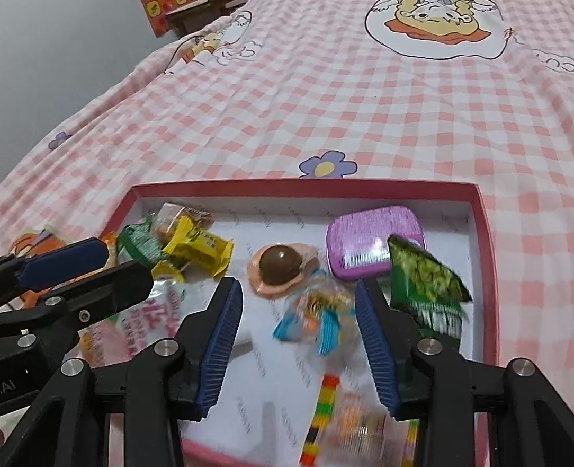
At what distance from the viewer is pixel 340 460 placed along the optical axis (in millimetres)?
126

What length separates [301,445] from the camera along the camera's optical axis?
5.62 inches

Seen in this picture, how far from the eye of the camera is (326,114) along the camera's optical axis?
12.84 inches

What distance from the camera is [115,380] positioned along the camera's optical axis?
69 mm

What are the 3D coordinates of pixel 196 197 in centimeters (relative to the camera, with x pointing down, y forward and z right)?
(-2.8, 25.4, -7.3)

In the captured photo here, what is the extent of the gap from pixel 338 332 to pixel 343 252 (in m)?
0.050

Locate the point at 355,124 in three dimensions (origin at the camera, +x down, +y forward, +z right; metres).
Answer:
(-0.107, 0.305, 0.067)

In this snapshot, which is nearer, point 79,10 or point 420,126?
point 420,126

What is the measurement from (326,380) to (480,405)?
10.1 cm

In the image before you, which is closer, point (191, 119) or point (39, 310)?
point (39, 310)

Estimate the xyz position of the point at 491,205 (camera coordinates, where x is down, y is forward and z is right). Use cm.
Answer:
(-1.7, 19.5, 14.2)

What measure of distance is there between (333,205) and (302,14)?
53.5 centimetres

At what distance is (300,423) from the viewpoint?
0.493ft

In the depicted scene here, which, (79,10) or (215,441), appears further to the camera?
(79,10)

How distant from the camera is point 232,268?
221 millimetres

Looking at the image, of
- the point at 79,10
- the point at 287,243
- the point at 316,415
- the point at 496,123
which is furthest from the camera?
the point at 79,10

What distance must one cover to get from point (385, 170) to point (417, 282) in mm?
124

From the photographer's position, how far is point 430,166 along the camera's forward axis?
0.787 feet

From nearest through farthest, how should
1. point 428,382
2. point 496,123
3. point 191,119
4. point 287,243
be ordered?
point 428,382
point 287,243
point 496,123
point 191,119

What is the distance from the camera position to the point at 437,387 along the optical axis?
62 mm

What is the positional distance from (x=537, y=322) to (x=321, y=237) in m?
0.148

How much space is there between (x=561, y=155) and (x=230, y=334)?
29.5 centimetres

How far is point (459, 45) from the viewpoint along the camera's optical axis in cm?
37.6
